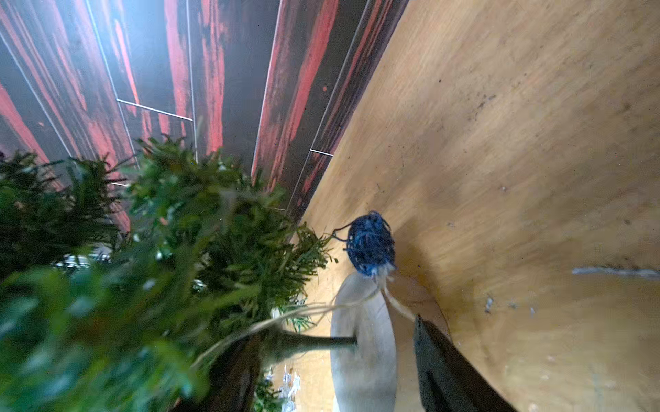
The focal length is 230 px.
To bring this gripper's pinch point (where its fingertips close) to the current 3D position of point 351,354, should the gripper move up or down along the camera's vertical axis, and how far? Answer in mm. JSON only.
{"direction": "down", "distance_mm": 62}

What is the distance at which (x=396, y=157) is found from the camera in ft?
0.860

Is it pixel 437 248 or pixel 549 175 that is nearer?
pixel 549 175

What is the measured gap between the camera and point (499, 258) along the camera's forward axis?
14.0 cm

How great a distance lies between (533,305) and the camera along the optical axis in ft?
0.394

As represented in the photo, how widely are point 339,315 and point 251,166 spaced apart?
0.416 m

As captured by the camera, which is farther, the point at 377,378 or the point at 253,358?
the point at 377,378

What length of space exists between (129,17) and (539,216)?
1.613 feet

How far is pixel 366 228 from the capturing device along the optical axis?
16.9cm

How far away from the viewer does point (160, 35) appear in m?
0.328

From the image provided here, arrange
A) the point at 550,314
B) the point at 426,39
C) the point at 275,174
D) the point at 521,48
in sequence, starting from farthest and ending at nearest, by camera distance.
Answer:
the point at 275,174, the point at 426,39, the point at 521,48, the point at 550,314

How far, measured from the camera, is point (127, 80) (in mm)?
366

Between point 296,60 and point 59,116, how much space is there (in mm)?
427

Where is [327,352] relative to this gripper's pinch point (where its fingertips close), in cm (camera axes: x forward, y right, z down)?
(24.8, -1.1, 15.5)

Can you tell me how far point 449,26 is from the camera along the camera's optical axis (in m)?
0.217

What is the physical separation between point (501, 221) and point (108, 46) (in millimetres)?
518

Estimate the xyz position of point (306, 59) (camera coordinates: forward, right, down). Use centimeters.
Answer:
(37.1, -4.4, -21.8)

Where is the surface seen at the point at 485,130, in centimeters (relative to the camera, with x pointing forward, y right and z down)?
(16.3, 10.7, -4.9)

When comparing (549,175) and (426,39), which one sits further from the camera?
(426,39)

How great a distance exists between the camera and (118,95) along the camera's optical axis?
0.384 m

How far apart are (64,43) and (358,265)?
1.623 feet

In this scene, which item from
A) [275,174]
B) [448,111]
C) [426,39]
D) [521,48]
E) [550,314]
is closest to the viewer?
[550,314]

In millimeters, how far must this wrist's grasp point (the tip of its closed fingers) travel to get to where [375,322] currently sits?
80

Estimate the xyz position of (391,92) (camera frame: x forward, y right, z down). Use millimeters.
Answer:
(298, 75, -135)

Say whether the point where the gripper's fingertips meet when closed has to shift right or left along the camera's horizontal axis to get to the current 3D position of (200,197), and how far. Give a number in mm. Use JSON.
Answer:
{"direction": "left", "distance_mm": 46}

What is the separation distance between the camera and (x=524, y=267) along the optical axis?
127 mm

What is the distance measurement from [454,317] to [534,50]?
16.8cm
